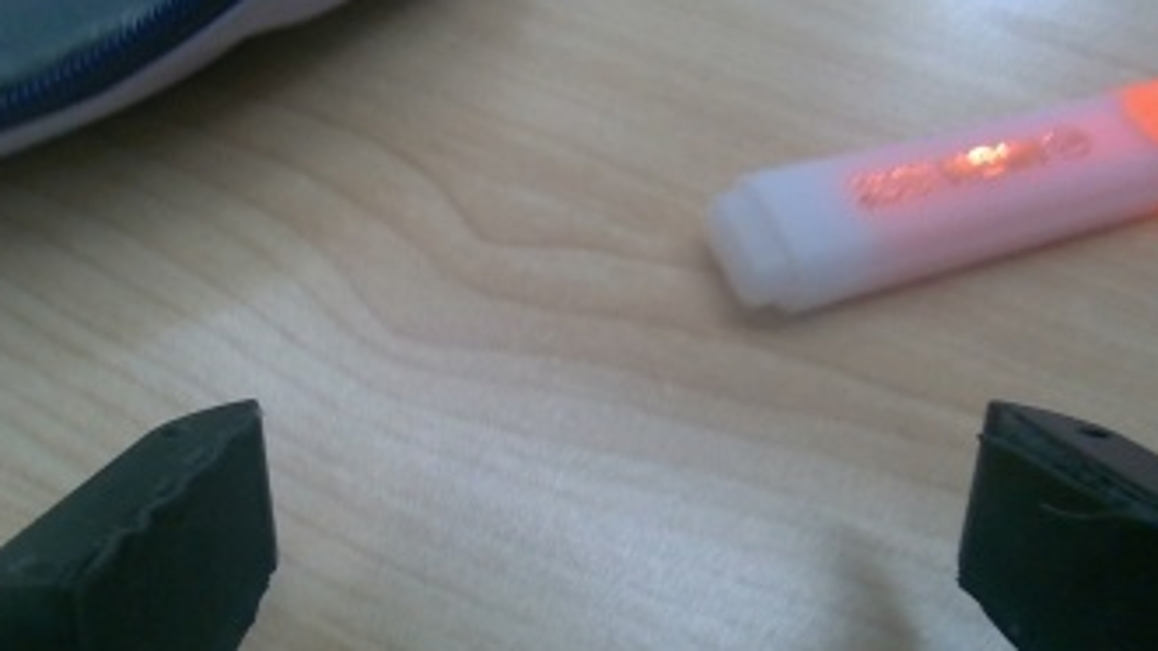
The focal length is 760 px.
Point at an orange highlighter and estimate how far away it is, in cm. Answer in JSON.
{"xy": [995, 180], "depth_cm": 12.8}
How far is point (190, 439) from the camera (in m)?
0.08
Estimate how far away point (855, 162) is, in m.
0.13
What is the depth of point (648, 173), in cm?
14.8
